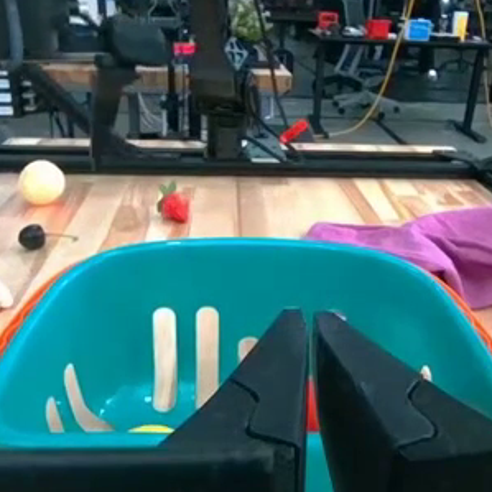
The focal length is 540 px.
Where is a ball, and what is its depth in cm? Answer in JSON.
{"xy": [40, 183], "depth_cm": 61.6}
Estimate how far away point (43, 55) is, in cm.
34.1
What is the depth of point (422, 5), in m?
3.911
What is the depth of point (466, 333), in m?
0.270
